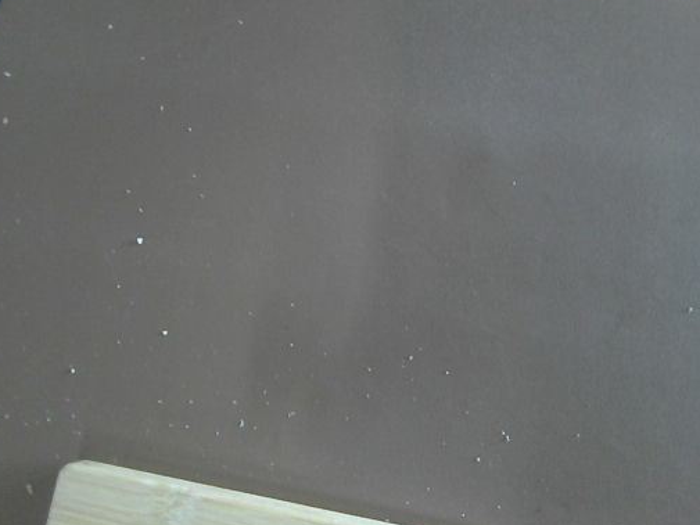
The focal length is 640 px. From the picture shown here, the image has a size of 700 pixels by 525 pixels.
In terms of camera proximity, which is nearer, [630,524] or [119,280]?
[630,524]

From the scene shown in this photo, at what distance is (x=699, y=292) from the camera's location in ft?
0.819

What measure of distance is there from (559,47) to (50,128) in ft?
0.765

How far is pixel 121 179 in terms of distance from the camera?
0.293 metres

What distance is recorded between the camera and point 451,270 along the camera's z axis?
0.265 m

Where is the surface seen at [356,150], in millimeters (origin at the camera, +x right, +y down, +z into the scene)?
(3, -49, 279)

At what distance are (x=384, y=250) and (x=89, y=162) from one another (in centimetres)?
14.3

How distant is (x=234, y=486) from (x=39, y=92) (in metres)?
0.204

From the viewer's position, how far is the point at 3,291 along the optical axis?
292 mm

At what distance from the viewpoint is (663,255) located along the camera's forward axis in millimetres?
254

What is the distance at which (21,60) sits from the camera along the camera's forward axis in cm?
31.0

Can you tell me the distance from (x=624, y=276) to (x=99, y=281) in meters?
0.224

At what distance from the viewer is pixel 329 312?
0.269 meters

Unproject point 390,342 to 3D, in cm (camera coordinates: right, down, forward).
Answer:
(1.7, 3.3, 26.4)

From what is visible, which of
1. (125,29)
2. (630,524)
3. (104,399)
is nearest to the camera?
(630,524)

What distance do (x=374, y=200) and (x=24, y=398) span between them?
176 mm

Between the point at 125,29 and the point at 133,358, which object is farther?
the point at 125,29

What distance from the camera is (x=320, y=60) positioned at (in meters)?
0.288

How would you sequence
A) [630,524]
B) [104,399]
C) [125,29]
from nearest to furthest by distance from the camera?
[630,524] < [104,399] < [125,29]

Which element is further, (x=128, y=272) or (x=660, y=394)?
(x=128, y=272)

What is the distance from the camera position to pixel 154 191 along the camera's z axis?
0.290 metres

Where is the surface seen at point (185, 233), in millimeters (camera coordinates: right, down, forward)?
(-73, -13, 285)

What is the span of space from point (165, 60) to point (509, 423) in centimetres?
22.2
